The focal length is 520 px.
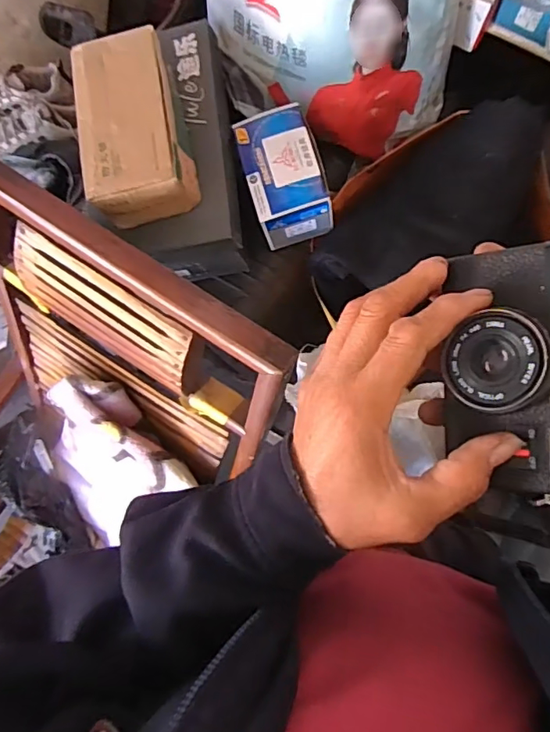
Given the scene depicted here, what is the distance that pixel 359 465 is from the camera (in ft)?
0.825

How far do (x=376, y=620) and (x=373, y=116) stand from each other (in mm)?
563

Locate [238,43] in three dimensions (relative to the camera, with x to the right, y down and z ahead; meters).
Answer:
(-0.044, -0.392, 0.635)

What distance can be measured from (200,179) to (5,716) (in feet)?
1.706

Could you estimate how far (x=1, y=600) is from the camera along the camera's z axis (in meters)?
0.317

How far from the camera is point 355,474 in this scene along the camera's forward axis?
0.253 meters

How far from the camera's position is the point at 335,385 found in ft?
0.861

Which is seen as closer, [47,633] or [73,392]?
[47,633]

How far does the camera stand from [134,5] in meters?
1.087

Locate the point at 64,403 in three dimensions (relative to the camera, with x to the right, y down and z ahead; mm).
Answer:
(-290, 52, 721)

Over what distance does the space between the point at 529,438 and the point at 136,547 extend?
21.5cm

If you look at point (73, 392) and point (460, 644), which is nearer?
point (460, 644)

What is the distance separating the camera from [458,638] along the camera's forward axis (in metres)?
0.288

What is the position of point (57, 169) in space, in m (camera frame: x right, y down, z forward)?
(-0.335, -0.302, 0.805)

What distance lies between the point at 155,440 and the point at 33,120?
0.563 m

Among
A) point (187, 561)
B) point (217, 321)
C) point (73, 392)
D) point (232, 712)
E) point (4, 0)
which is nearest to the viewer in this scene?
point (232, 712)

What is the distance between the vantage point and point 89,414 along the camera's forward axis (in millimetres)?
726

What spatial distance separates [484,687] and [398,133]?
63.9 cm

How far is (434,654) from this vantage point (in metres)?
0.278

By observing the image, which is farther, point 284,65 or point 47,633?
point 284,65

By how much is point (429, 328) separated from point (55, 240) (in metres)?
0.441

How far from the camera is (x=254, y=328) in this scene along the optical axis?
0.521 metres

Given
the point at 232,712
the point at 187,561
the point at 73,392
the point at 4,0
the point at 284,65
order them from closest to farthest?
the point at 232,712
the point at 187,561
the point at 284,65
the point at 73,392
the point at 4,0
